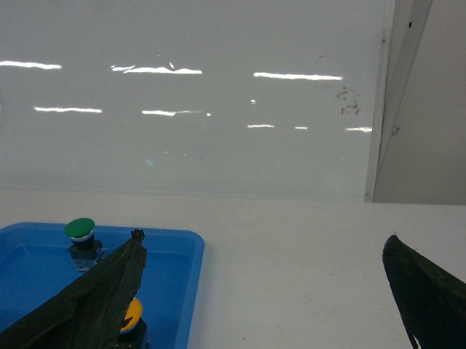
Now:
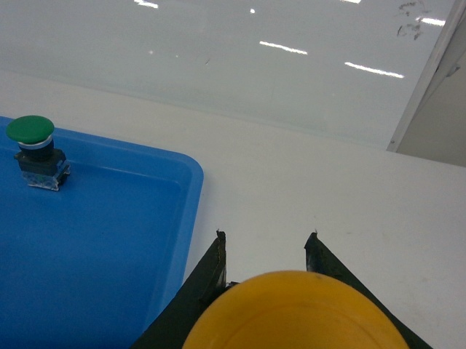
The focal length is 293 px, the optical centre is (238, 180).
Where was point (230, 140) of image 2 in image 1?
[227, 215]
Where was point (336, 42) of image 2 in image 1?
[297, 127]
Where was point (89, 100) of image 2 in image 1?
[115, 202]
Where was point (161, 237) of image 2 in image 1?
[175, 296]
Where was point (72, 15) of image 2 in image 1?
[101, 144]
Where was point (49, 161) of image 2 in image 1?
[91, 249]
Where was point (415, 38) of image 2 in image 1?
[356, 114]
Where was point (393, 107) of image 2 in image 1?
[358, 166]
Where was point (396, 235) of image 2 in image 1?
[374, 271]
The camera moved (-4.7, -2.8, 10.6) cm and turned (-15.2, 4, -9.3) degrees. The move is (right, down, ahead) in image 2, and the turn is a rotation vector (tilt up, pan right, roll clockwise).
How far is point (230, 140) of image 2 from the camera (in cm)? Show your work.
Same point in image 1: (227, 215)
Lens distortion: small
Corrected for the turn = (227, 215) rotated by (15.2, -4, 9.3) degrees = (207, 133)
Shift in x = 207 − 230 = -23 px
Pixels from centre = 207 − 238 = -31 px
Depth = (focal length × move right − pixels from centre × move ahead) ÷ shift = (293 × (-4.7) − (-31) × 10.6) ÷ (-23) = (-1377.1 − (-328.6)) ÷ (-23) = -1048.5 ÷ (-23) = 45.6 cm
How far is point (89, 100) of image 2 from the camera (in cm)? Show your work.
Same point in image 1: (115, 202)
Lens distortion: small
Corrected for the turn = (115, 202) rotated by (15.2, -4, 9.3) degrees = (91, 100)
Shift in x = 91 − 89 = 2 px, too small to triangulate
Estimated depth ≈ 45.6 cm
